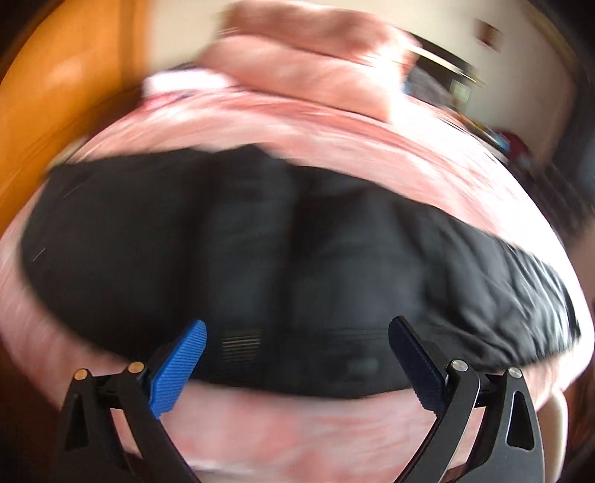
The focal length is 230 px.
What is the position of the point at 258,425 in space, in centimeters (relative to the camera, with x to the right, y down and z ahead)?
(-2.6, 11.7, 12.0)

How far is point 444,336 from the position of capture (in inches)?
5.93

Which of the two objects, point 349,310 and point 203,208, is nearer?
point 349,310

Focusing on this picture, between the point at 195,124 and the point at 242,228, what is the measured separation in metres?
0.348

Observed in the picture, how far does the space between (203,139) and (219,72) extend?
40.3 centimetres

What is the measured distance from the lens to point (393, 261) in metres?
0.171

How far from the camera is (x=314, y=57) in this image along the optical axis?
0.461 meters

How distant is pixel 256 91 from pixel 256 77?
0.185ft

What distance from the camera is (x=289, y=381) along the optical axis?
0.431ft

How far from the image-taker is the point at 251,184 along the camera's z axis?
0.642ft

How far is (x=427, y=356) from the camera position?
7.1cm

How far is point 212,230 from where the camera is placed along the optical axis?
0.544 feet

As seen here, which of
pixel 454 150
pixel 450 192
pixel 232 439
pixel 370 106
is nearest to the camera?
pixel 232 439

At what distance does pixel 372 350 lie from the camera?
0.137m

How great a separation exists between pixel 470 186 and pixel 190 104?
2.372 feet

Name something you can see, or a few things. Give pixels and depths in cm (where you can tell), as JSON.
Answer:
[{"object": "pants", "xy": [260, 253], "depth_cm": 16.1}, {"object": "orange wooden wardrobe", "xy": [56, 93]}]

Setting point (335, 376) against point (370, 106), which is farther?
point (370, 106)

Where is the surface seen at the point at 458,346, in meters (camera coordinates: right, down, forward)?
(0.137, 0.080, 0.145)
